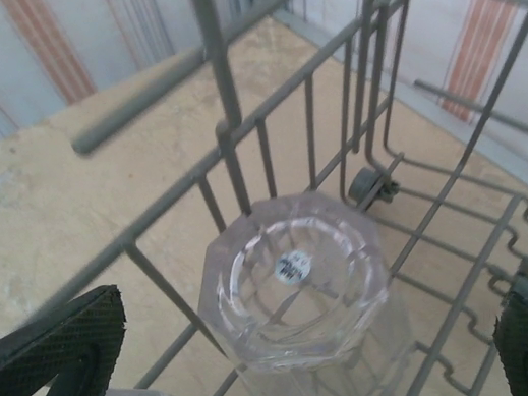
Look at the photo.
**Question:** distance from camera to the round white sticker? A rough figure will do. Write numbers in words.
**Answer:** Fourteen centimetres

